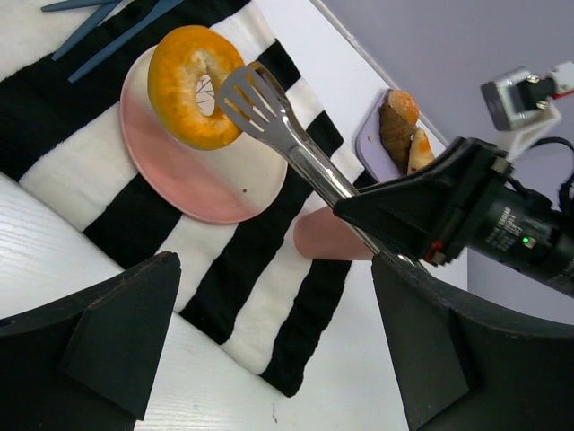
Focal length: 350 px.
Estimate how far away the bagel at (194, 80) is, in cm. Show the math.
Physical size ≈ 9.6 cm
Opposite edges: (192, 147), (197, 25)
Apparent size = √((197 - 192)² + (147 - 25)²) = 122 px
Depth = focal length × physical size / apparent size = 350 × 9.6 / 122 = 27.5 cm
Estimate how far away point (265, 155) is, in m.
0.44
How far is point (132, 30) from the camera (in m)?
0.35
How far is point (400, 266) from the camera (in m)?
0.12
